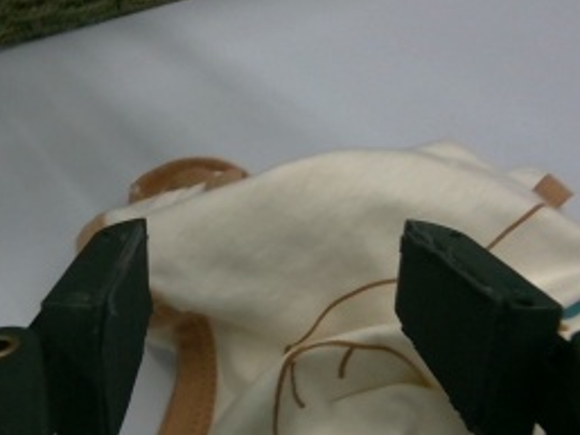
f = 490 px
**Which is the more faraway one, the garment at (296, 260) or point (490, 433)?**
the garment at (296, 260)

**Report the depth value at point (222, 255).**
Roughly 0.130 meters from the viewpoint.

**Now determine: point (447, 235) or point (540, 228), which is farther from the camera?**
The more distant is point (540, 228).

**From where this photo was taken, how far away is point (5, 287)?**
About 0.161 meters from the camera.

**Please compare point (520, 228) and point (481, 427) and say which is nearer to the camera.**
That would be point (481, 427).

